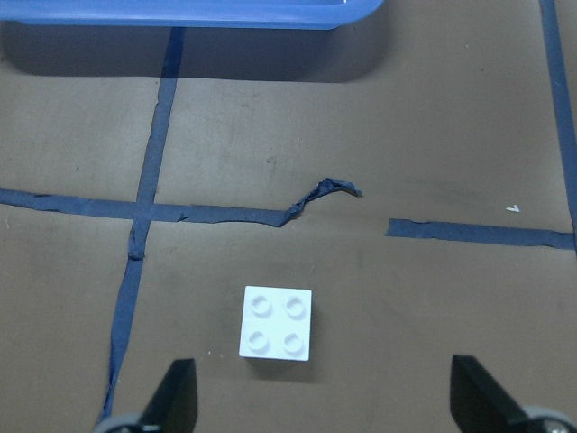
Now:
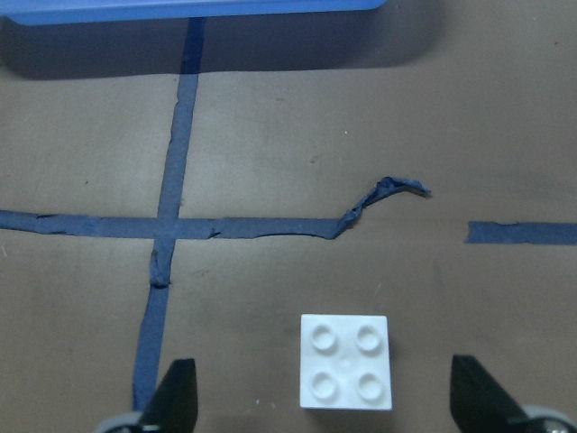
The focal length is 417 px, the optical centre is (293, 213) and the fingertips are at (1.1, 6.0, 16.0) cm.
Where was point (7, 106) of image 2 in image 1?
[10, 98]
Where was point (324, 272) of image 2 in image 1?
[269, 254]
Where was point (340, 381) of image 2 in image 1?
[270, 337]
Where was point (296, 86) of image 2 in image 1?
[259, 94]
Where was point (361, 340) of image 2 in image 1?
[289, 308]
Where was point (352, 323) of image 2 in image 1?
[284, 294]
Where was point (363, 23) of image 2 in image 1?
[321, 41]
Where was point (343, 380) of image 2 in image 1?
[273, 337]
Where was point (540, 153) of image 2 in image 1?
[455, 165]
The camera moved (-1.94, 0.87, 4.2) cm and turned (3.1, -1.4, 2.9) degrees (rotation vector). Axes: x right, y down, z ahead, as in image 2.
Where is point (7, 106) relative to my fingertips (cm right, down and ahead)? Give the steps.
Match in image 1: (10, 98)
Lens distortion: small
With the camera's turn undone = (10, 98) rotated by (-3.1, 1.4, -2.9) degrees = (23, 137)
Shift in y = 137 - 106 = 31 px
Pixels from centre = 137 - 213 = -76 px
Depth = (focal length · move down - pixels from centre · move ahead) / shift = (417 · 0.87 - (-76) · 4.2) / 31 = (362.79 - (-319.2)) / 31 = 681.99 / 31 = 22.0 cm
Right of the camera = (x - centre x) · depth / focal length = (7 - 293) · 22.0 / 417 = -15.1 cm
Down from the camera = (y - centre y) · depth / focal length = (106 - 213) · 22.0 / 417 = -5.6 cm
From the fingertips = (right, down, depth) - fingertips = (-15.1, -5.6, 22.0) - (1.1, 6.0, 16.0) = (-16.2, -11.6, 6.0) cm
Would closing now pinch that exact spot? no
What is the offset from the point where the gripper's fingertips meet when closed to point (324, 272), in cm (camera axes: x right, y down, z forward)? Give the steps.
Match in image 1: (269, 254)
Lens distortion: small
With the camera's turn undone = (269, 254) rotated by (-3.1, 1.4, -2.9) degrees = (282, 278)
Shift in x = 282 - 324 = -42 px
Pixels from centre = 282 - 293 = -11 px
Depth = (focal length · move right - pixels from centre · move ahead) / shift = (417 · (-1.94) - (-11) · 4.2) / (-42) = (-808.98 - (-46.2)) / (-42) = -762.78 / (-42) = 18.2 cm
Right of the camera = (x - centre x) · depth / focal length = (324 - 293) · 18.2 / 417 = 1.4 cm
Down from the camera = (y - centre y) · depth / focal length = (272 - 213) · 18.2 / 417 = 2.6 cm
From the fingertips = (right, down, depth) - fingertips = (1.4, 2.6, 18.2) - (1.1, 6.0, 16.0) = (0.3, -3.4, 2.2) cm
Would closing now pinch that exact spot? no
